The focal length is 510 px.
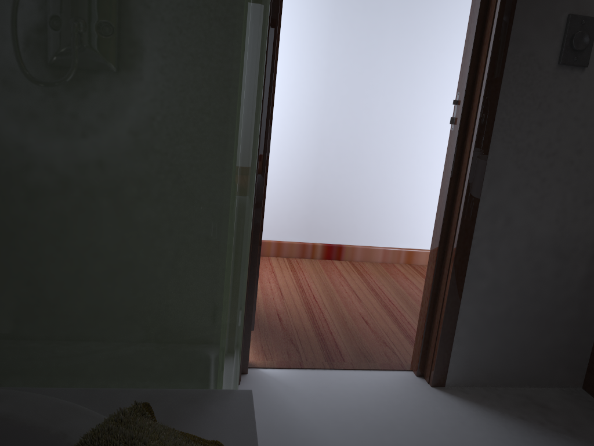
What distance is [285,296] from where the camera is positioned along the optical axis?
9.13 ft

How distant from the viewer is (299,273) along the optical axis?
3169 mm

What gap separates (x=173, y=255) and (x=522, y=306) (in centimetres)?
153

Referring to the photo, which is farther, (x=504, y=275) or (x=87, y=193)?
(x=504, y=275)

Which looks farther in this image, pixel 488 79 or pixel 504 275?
pixel 504 275

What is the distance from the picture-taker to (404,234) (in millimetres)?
3567

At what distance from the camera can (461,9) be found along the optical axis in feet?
10.7

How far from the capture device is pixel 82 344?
3.28 feet

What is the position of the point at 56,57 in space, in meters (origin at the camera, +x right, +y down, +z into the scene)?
(-0.41, -0.28, 0.87)

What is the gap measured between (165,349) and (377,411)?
1.05 meters

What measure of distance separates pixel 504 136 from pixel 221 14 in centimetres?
127

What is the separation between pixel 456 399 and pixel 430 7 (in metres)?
2.39

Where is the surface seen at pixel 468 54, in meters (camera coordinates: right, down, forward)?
(0.61, -0.60, 1.82)

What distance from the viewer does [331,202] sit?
11.3ft

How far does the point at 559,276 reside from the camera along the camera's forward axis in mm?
1985

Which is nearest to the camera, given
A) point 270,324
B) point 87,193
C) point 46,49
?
point 46,49

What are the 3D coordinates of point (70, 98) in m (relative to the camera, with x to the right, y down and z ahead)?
(-0.39, -0.22, 0.89)

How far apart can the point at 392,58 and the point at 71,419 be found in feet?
9.62

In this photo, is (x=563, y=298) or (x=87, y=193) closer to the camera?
(x=87, y=193)

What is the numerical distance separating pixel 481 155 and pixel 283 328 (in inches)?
46.0

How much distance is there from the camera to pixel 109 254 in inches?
38.0

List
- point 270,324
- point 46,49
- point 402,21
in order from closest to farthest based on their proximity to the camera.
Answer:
point 46,49 → point 270,324 → point 402,21

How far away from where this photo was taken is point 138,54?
0.89 metres
